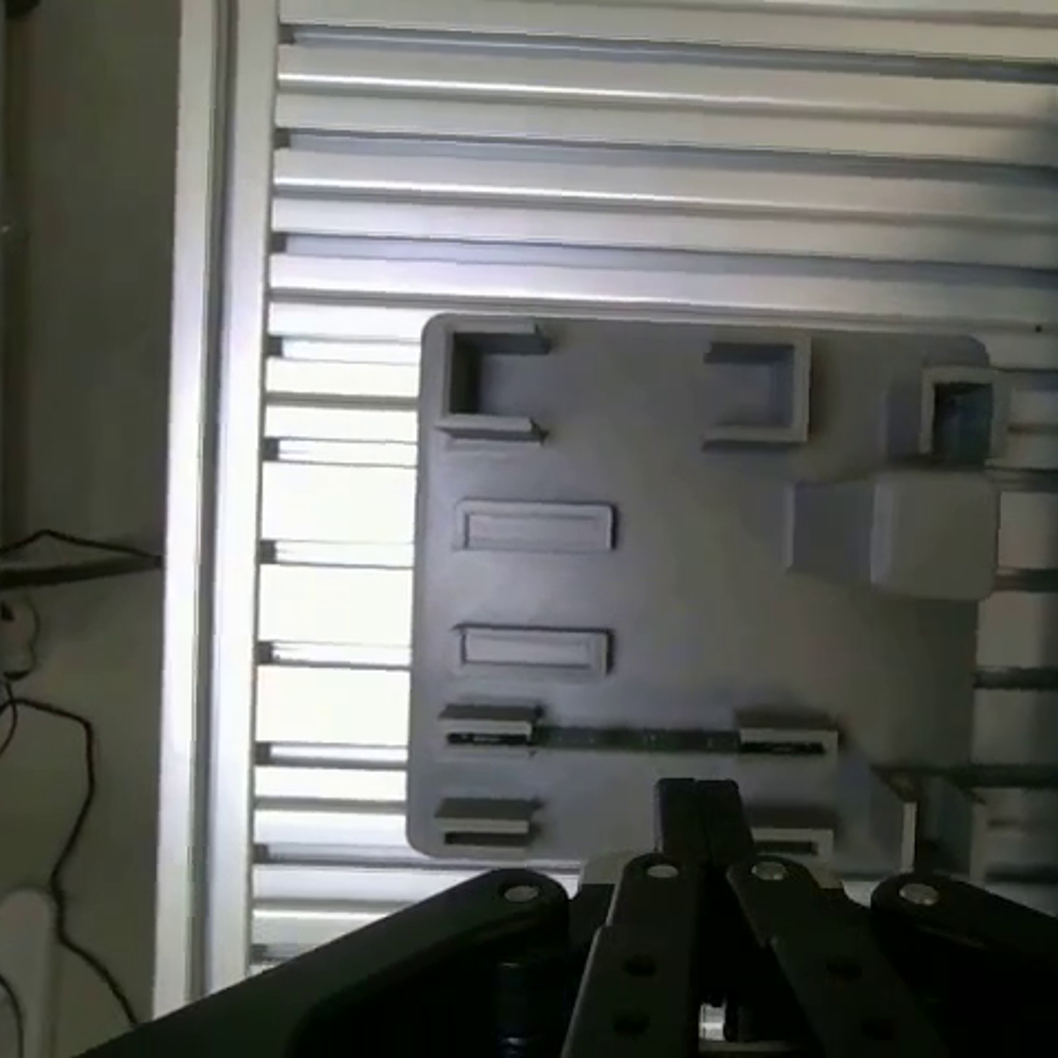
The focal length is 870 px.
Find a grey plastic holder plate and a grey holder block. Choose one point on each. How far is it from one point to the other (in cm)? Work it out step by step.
Grey plastic holder plate: at (620, 633), depth ≈ 33.0 cm
Grey holder block: at (488, 523), depth ≈ 32.2 cm
Difference in the image plane ≈ 6.4 cm
Depth difference = 33.0 − 32.2 = 0.8 cm
Distance = √(difference in the image plane² + depth difference²) = √(6.4² + 0.8²) = 6.4 cm
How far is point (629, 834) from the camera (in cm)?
33.1
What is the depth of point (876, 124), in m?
0.34
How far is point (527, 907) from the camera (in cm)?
9.8
